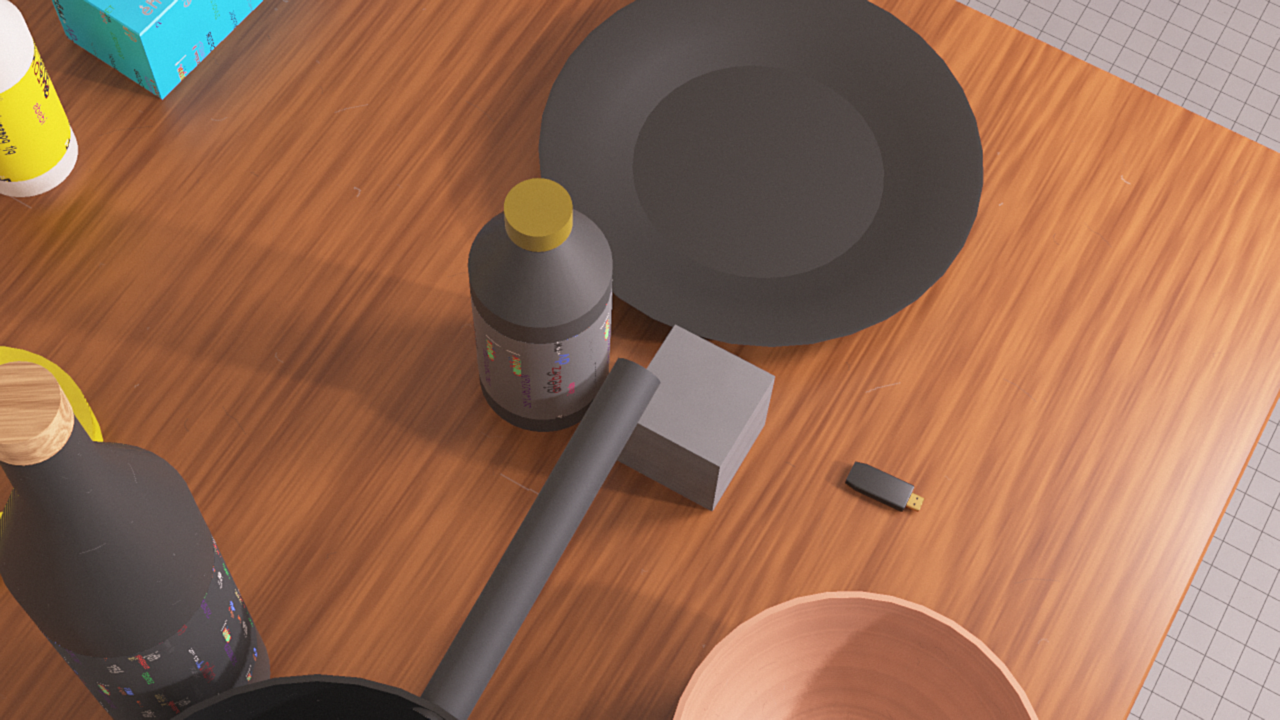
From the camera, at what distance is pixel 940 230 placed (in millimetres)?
965

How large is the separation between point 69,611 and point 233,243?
335 mm

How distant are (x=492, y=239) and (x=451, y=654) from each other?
19.1cm

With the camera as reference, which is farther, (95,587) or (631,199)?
(631,199)

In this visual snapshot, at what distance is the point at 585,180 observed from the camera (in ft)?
3.207

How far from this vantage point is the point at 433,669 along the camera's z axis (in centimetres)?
86.6

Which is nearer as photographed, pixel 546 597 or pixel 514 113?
pixel 546 597

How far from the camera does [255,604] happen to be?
878 millimetres

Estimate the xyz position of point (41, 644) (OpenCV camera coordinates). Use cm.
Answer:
(-28.5, 13.5, 86.5)

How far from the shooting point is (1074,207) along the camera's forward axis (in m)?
0.996

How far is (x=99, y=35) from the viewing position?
0.993 metres

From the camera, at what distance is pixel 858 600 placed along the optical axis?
32.76 inches

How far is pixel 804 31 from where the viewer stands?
102.9 cm

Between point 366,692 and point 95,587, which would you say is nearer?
point 95,587

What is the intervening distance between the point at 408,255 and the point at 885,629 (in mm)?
324

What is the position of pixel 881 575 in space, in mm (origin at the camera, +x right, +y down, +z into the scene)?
(119, 106, 895)

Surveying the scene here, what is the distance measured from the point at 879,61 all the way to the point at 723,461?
28.5 centimetres

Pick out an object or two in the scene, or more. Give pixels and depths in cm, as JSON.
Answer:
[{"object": "block", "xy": [698, 418], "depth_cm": 86.9}, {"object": "plate", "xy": [766, 163], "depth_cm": 99.8}]
